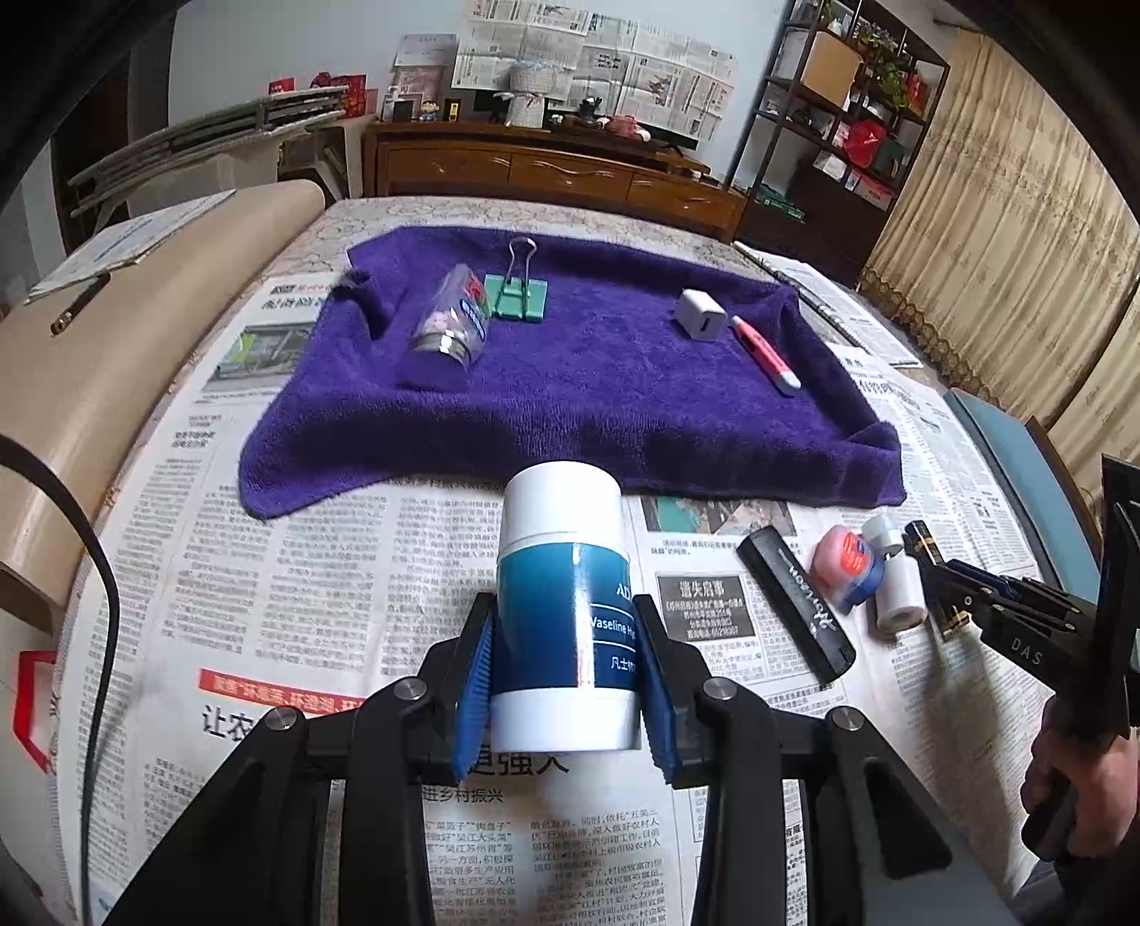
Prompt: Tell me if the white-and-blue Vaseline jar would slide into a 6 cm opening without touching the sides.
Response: Yes.

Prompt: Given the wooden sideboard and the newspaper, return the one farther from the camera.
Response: wooden sideboard

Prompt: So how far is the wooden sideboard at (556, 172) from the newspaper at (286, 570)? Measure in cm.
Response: 206.1

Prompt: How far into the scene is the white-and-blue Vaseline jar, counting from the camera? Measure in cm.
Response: 9.2

